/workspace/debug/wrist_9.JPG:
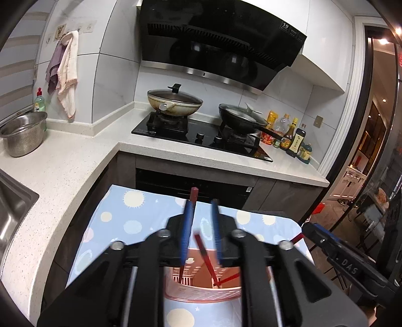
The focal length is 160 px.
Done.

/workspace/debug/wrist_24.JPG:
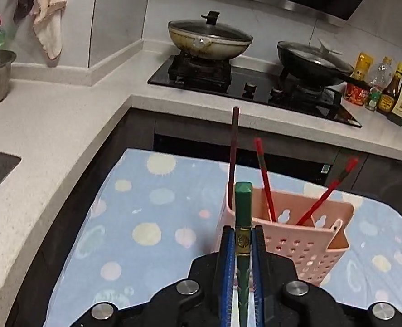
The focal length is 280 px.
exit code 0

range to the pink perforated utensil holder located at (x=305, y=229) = 30 centimeters
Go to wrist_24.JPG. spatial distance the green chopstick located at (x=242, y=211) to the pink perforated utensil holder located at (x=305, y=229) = 22 centimeters
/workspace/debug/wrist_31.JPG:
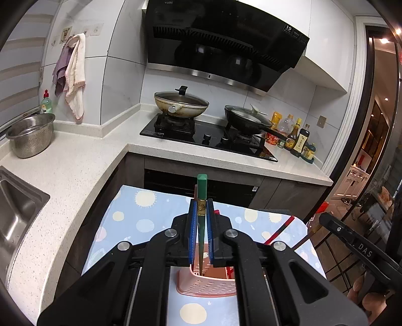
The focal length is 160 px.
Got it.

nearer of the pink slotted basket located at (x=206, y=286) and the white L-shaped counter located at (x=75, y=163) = The pink slotted basket
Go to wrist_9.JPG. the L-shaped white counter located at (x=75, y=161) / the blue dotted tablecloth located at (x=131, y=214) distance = 26 centimeters
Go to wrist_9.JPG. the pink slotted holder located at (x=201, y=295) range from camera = 18 centimeters
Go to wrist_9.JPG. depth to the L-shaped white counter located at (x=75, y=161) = 38 centimeters
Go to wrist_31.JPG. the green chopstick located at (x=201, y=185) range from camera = 11 centimeters
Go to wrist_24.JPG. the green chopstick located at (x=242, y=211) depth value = 11 centimeters
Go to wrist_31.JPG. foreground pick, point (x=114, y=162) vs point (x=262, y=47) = Point (x=114, y=162)
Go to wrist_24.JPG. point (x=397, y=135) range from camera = 91 centimeters
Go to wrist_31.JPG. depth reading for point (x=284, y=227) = 22 centimeters
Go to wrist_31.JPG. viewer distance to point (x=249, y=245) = 7 centimeters
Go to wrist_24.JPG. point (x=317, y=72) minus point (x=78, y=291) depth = 57 centimeters
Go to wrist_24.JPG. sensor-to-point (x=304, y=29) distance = 113 centimeters
